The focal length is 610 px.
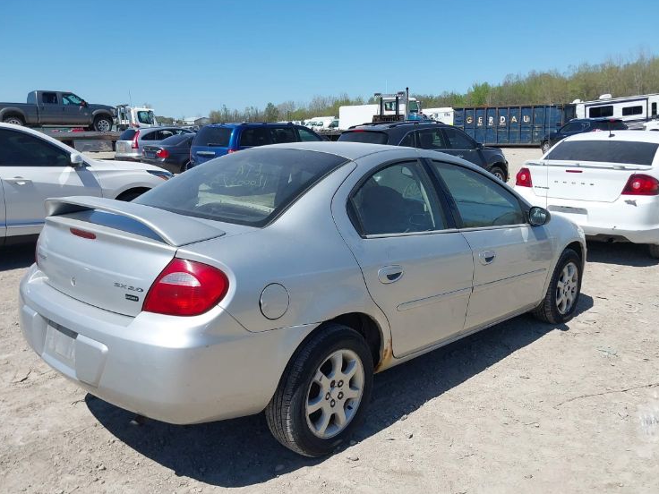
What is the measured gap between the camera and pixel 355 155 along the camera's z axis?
3.72m

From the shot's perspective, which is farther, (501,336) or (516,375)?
(501,336)

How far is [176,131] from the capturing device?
1031 inches

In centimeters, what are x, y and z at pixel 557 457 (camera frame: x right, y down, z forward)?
(122, 113, 321)

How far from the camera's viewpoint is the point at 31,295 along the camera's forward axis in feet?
10.7

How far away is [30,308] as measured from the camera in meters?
3.25

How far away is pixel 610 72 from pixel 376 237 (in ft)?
266

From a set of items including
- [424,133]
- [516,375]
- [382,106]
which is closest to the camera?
[516,375]

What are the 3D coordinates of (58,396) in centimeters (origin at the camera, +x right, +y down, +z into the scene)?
(-173, 96, 389)

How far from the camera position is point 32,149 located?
7509 mm

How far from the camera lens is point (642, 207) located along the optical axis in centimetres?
715

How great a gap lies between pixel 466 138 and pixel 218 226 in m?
10.8

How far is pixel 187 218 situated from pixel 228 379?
2.85ft

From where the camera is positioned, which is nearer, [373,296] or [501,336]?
[373,296]

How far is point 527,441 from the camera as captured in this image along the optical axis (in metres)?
3.38

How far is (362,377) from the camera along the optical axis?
10.9ft

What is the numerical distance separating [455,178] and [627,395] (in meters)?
1.84

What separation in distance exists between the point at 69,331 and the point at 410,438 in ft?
6.25

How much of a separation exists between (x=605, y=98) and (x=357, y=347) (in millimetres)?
38780

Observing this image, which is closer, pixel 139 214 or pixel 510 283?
pixel 139 214

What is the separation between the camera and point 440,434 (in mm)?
3456

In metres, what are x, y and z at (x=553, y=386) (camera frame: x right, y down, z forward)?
(1.53, 0.95, 4.10)

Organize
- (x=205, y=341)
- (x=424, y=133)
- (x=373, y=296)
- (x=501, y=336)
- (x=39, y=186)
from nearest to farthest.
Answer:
(x=205, y=341), (x=373, y=296), (x=501, y=336), (x=39, y=186), (x=424, y=133)
